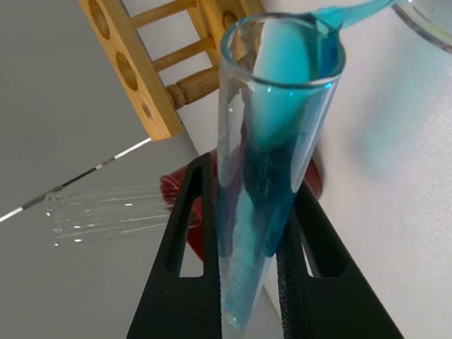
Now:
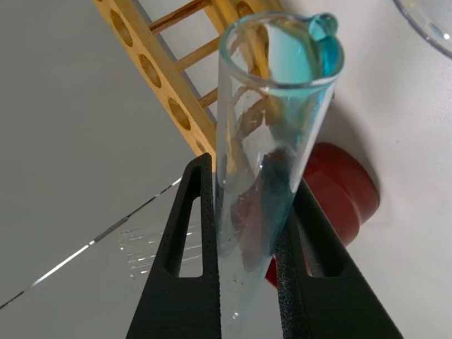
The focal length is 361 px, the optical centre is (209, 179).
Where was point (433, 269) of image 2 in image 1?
[363, 259]
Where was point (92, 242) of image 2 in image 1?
[19, 209]
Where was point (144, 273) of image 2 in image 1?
[77, 246]
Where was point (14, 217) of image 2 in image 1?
out of view
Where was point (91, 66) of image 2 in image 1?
[38, 15]
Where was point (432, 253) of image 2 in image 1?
[365, 244]
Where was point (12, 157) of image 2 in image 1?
out of view
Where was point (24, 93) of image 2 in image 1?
out of view
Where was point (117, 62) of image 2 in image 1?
[69, 16]
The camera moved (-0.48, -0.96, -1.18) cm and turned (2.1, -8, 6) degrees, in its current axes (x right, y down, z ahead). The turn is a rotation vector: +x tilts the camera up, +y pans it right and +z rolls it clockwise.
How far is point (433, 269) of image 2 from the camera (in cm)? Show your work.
Same point in image 1: (363, 259)
Lens distortion: small
Corrected for the turn = (363, 259) rotated by (-2.1, 8, -6) degrees = (438, 259)
Parallax in y = 259 − 269 = -10 px
Pixels from centre = 259 − 179 = 80 px
Depth = (focal length × move down − pixels from centre × move ahead) / parallax = (361 × (-0.96) − 80 × (-1.18)) / (-10) = (-346.56 − (-94.4)) / (-10) = -252.16 / (-10) = 25.2 cm
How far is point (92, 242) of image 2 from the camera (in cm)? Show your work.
Same point in image 1: (19, 209)
Lens distortion: small
Corrected for the turn = (19, 209) rotated by (-2.1, 8, -6) degrees = (83, 236)
Parallax in x = 83 − 92 = -9 px, too small to triangulate
Depth by eye ≈ 40.7 cm
